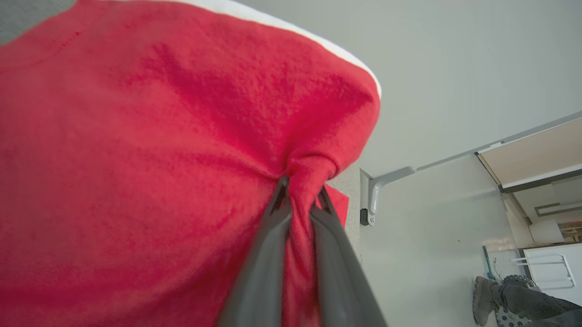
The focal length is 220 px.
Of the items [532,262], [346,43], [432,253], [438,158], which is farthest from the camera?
[532,262]

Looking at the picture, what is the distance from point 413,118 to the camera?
652mm

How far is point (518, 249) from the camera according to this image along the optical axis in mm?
2698

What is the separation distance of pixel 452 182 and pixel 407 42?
1949 mm

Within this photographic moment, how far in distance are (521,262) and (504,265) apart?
78.1 cm

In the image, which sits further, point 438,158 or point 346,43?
point 438,158

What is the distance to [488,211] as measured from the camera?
7.817 ft

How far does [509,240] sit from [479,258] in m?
1.271

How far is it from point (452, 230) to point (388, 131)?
143.3 cm

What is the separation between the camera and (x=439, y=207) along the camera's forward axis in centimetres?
161.7

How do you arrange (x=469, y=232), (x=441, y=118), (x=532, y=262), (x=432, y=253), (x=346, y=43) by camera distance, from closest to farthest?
(x=346, y=43)
(x=441, y=118)
(x=432, y=253)
(x=469, y=232)
(x=532, y=262)

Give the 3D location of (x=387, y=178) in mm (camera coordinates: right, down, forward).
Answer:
(375, 58, 864)

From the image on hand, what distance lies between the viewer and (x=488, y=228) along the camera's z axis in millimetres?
2180

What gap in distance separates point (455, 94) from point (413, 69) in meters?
0.136

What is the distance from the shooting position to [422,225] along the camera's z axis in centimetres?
136.2

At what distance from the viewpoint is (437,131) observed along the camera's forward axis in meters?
0.666

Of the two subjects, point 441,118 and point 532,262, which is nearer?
point 441,118

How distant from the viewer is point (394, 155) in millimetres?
788

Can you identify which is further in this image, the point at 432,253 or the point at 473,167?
the point at 473,167

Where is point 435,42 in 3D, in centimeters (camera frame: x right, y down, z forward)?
(32.0, -26.7, 48.4)

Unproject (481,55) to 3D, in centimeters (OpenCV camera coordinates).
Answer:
(42.3, -24.0, 48.0)

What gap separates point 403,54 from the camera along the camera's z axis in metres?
0.520

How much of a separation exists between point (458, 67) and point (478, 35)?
7.4cm
